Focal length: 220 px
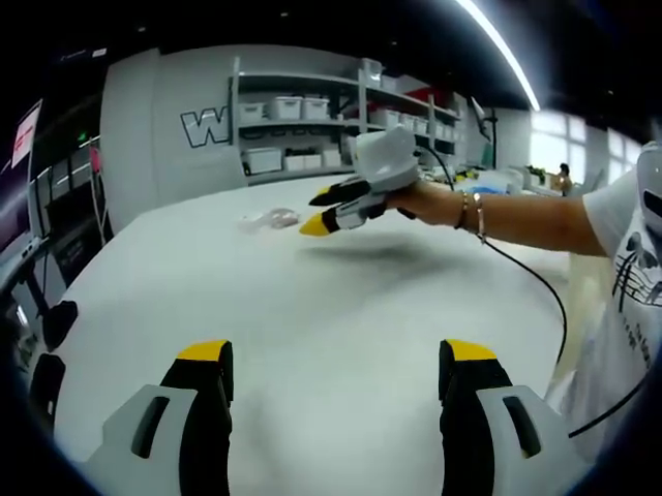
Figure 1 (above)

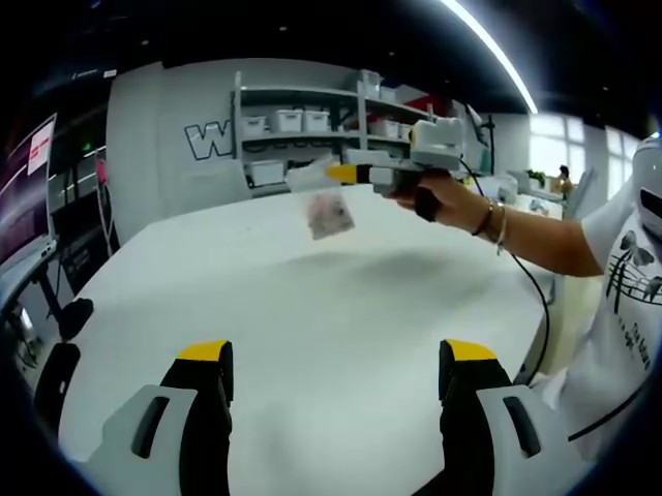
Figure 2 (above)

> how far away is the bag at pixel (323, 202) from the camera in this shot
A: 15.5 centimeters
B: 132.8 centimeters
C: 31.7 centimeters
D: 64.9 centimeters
C
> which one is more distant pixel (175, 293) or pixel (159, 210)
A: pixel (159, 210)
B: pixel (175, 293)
A
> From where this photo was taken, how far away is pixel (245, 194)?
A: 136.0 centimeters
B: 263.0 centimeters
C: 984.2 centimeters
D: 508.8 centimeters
A
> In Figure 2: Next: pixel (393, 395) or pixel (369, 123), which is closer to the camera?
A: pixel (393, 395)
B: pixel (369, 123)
A
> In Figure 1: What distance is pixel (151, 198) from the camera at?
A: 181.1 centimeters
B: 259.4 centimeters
A
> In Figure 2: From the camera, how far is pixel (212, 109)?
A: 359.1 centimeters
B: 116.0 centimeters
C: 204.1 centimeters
C
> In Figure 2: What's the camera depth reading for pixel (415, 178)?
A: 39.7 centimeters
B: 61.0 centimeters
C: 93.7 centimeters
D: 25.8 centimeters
D
